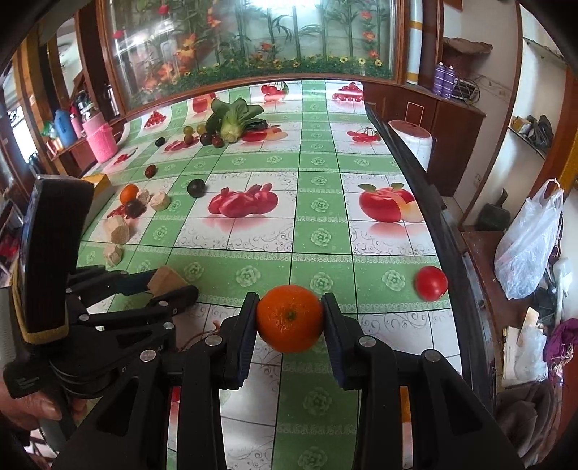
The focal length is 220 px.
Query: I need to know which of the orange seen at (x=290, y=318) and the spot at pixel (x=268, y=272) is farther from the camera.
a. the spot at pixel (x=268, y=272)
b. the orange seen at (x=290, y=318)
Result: a
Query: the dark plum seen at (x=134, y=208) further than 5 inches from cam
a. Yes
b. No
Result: a
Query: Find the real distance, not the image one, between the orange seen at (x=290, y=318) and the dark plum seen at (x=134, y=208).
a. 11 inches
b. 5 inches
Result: a
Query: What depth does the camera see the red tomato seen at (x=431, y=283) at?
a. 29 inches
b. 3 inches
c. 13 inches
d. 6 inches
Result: d
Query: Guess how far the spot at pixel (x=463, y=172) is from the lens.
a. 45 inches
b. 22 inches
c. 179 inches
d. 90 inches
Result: a
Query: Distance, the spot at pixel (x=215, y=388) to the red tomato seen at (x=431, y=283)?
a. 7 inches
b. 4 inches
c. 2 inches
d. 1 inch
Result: a
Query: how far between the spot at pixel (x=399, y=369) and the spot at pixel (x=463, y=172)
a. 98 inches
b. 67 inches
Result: b
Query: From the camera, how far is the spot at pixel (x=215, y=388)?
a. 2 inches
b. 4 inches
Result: a
